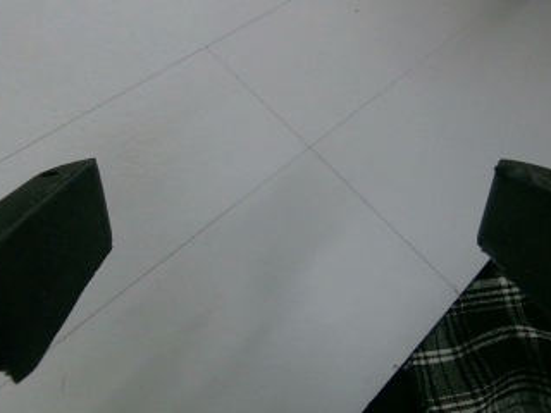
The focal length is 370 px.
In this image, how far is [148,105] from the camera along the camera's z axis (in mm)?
203

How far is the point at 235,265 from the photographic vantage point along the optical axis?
174 millimetres

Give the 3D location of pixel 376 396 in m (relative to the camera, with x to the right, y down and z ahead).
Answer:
(0.043, 0.081, 0.160)

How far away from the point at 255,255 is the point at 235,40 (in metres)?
0.138

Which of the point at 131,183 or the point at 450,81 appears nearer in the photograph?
the point at 131,183

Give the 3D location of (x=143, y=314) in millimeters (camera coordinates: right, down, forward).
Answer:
(-57, 47, 160)

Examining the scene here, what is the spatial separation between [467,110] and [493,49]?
2.50 inches

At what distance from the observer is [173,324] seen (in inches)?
6.29

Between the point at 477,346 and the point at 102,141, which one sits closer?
the point at 102,141

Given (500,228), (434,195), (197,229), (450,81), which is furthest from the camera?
(450,81)

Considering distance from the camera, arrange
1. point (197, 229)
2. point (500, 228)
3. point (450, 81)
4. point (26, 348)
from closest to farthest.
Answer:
1. point (26, 348)
2. point (500, 228)
3. point (197, 229)
4. point (450, 81)

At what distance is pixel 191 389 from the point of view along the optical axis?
5.93 inches

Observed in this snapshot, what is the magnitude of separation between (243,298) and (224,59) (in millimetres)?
142

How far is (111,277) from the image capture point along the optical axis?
164mm

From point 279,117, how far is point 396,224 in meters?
0.086

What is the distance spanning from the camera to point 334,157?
0.205 metres

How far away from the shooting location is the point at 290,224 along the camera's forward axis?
0.610ft

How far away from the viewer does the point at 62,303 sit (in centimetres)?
7.2

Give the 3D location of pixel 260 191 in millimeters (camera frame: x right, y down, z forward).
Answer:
(-8, -7, 191)

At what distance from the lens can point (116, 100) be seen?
0.202m

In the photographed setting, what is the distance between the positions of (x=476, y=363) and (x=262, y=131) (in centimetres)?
18.4

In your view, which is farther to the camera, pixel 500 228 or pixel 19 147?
pixel 19 147

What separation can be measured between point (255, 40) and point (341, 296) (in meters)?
0.163
